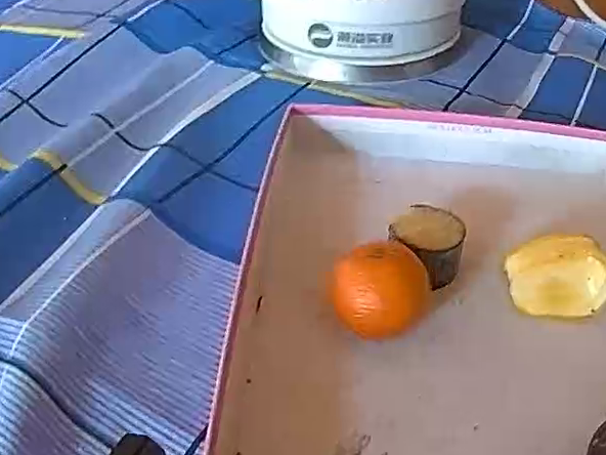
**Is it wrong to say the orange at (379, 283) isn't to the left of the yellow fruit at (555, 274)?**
Yes.

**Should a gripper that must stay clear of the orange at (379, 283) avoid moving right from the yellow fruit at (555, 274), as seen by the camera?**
No.

